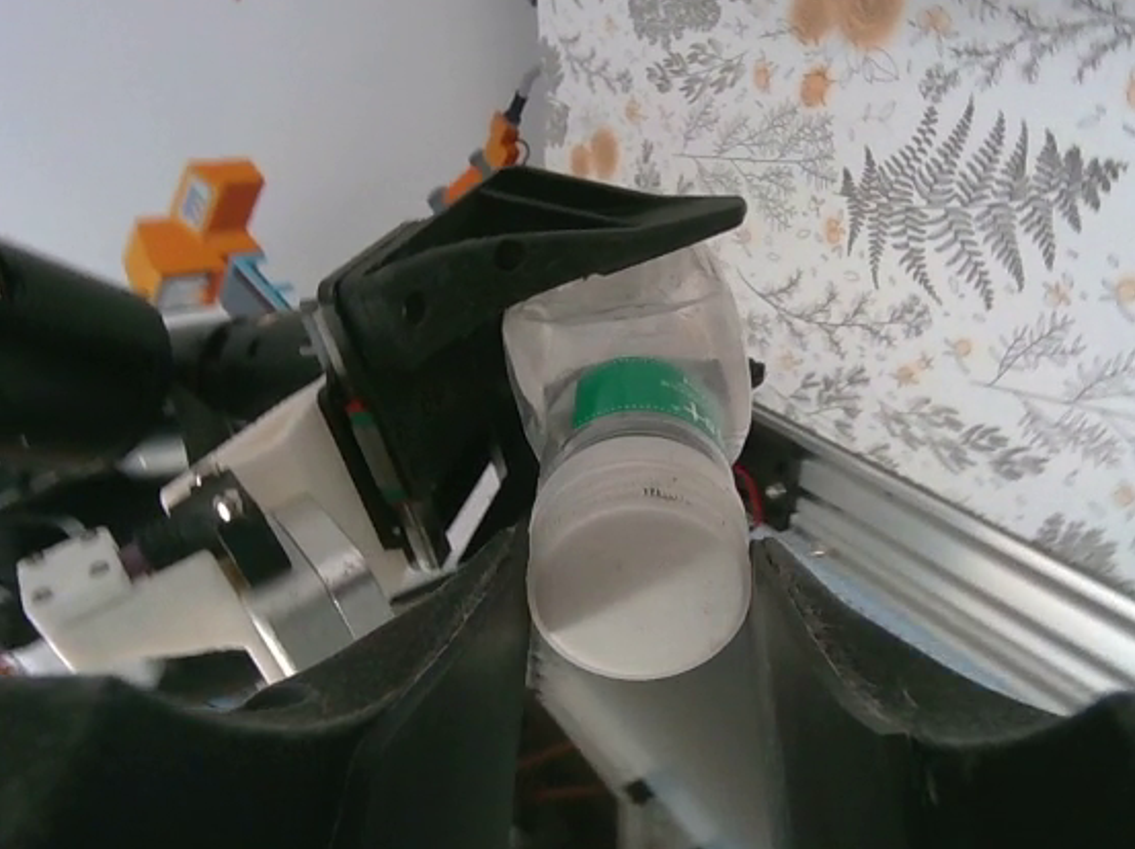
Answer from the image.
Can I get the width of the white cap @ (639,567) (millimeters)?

Approx. 37 mm

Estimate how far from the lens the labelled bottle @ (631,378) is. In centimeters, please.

Approx. 17.6 cm

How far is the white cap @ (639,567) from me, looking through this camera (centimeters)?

Approx. 13.7 cm

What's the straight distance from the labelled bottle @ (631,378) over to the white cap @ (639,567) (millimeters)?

Approx. 52 mm

